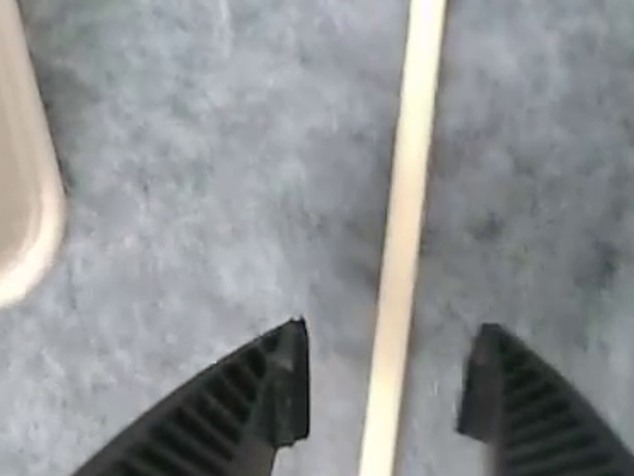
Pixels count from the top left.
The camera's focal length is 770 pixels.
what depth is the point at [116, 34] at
15.0 centimetres
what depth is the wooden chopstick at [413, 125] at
13.7 centimetres
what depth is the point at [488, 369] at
11.3 centimetres
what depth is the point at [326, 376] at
14.3 centimetres
